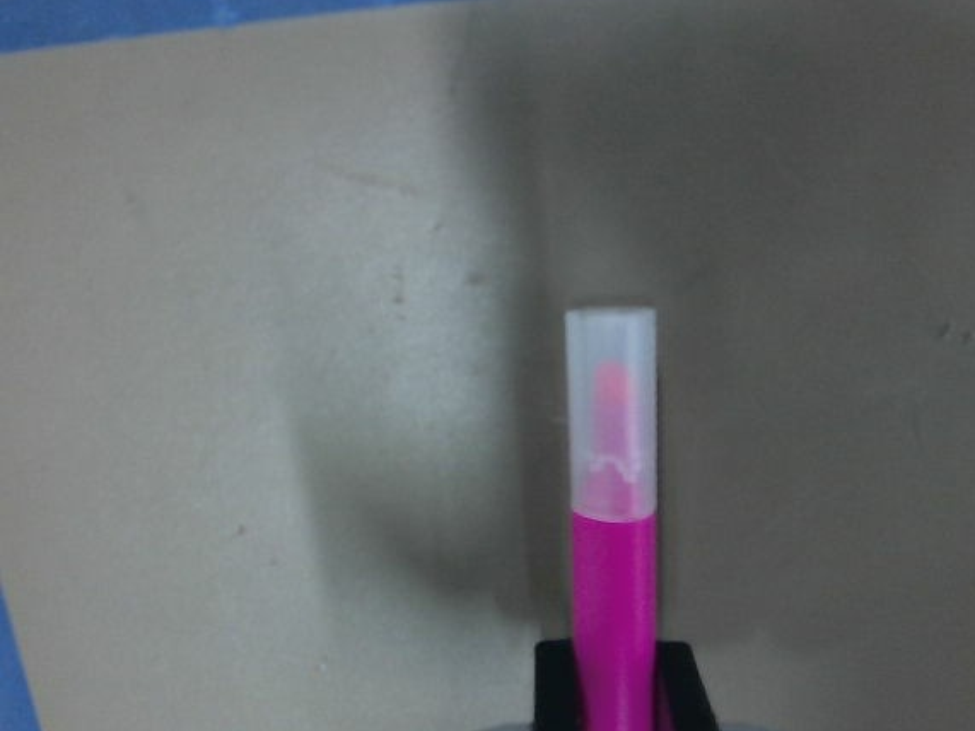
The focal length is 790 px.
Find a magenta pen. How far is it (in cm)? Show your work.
Pixel: (608, 340)
Edge pixels: (572, 561), (654, 561)
Apparent size = 654 - 572 = 82 px
Real size ~ 1.5 cm
Distance = focal length * real size / apparent size = 790 * 1.5 / 82 = 14.5 cm
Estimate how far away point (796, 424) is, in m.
0.155
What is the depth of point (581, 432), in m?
0.137
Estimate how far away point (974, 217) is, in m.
0.147
